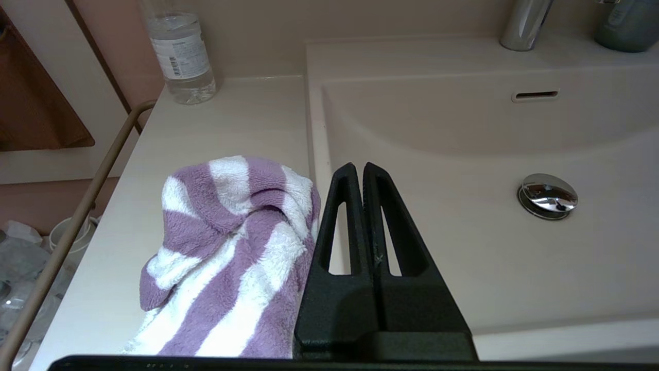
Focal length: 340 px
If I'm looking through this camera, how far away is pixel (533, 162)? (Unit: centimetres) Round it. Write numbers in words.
forty-six centimetres
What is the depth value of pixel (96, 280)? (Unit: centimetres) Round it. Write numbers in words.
twenty-nine centimetres
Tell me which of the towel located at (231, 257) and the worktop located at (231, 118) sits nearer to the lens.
the towel
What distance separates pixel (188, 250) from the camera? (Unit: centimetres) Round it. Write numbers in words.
twenty-three centimetres
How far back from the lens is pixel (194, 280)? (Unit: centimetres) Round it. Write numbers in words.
twenty-two centimetres
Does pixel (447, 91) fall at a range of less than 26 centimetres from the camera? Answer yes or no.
no
